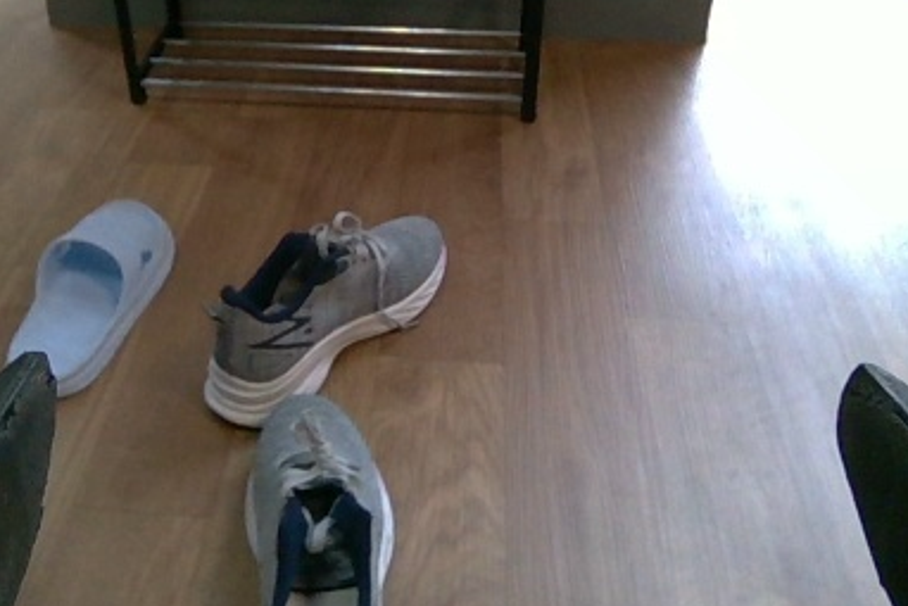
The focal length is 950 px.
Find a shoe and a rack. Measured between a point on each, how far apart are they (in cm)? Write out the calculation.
Shoe: pixel (336, 283), depth ~ 76.5 cm
Rack: pixel (474, 67), depth ~ 128.0 cm
Gap in the image plane ~ 28.7 cm
Depth gap = 128.0 - 76.5 = 51.5 cm
Distance = sqrt(gap in the image plane**2 + depth gap**2) = sqrt(28.7**2 + 51.5**2) = 59.0 cm
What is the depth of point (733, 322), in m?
0.85
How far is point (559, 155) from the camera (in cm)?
109.9
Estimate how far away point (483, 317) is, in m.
0.86
